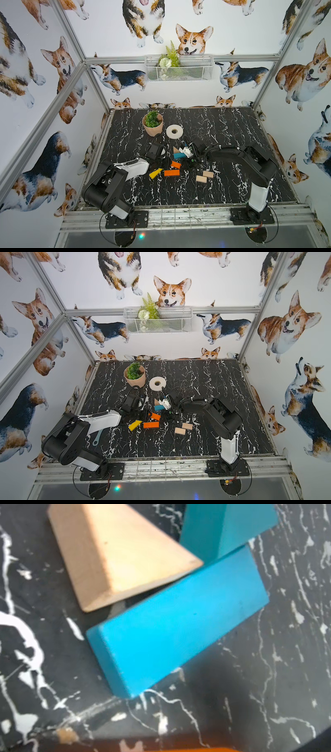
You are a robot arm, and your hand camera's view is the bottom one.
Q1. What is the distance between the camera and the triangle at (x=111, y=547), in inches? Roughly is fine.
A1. Its depth is about 3 in.

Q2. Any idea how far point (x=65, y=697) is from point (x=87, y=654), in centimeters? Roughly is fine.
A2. My estimate is 2 cm.

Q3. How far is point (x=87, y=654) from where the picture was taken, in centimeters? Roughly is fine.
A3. Its depth is about 11 cm.

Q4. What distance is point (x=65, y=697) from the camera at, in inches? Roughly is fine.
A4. Somewhere near 4 in.

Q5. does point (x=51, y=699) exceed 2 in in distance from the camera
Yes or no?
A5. yes

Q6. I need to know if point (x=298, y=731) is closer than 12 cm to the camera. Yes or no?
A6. no

